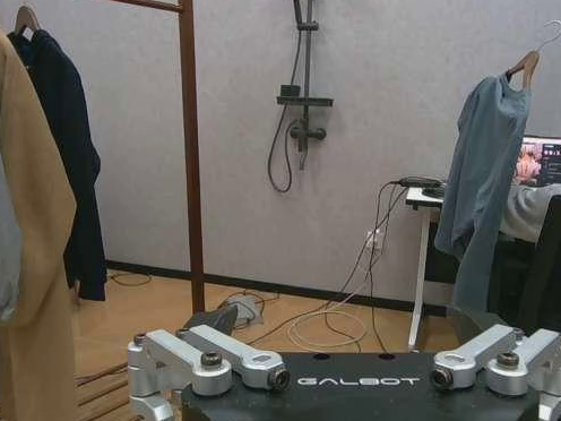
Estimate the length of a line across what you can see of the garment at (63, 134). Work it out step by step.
Real size ≈ 71.4 cm
Edges: (38, 31), (103, 299)
Apparent size = √((103 − 38)² + (299 − 31)²) = 276 px
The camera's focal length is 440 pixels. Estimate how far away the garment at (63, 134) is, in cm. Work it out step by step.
Depth = focal length × real size ÷ apparent size = 440 × 71.4 ÷ 276 = 113.8 cm
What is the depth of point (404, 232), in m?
2.376
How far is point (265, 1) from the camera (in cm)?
228.7
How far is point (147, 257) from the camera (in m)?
2.828
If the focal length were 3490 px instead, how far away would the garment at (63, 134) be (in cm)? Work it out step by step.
Depth = focal length × real size ÷ apparent size = 3490 × 71.4 ÷ 276 = 902.8 cm
